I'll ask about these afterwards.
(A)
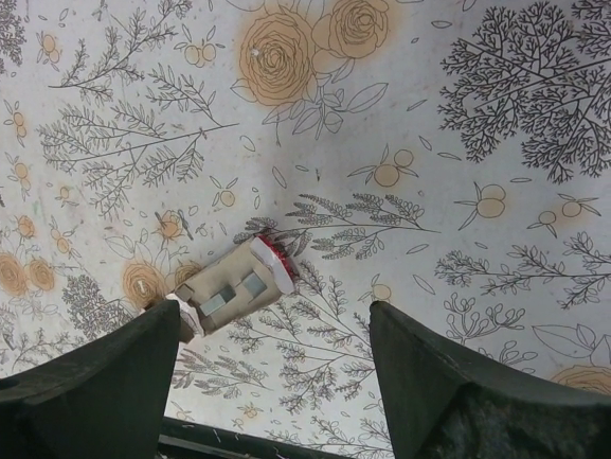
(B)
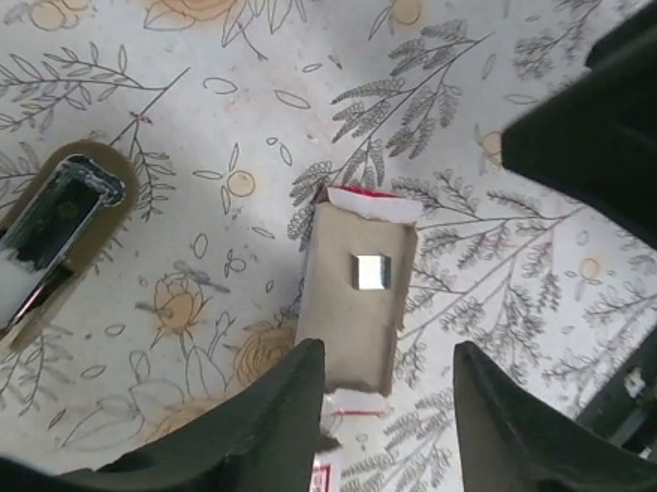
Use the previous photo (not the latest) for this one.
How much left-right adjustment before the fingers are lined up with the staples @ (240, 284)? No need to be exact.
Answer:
The sideways correction needed to align the end effector with the staples @ (240, 284) is 0.02 m left.
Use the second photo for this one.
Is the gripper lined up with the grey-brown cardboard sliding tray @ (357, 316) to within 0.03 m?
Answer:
no
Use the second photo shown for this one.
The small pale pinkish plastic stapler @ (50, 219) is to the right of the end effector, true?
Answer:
no
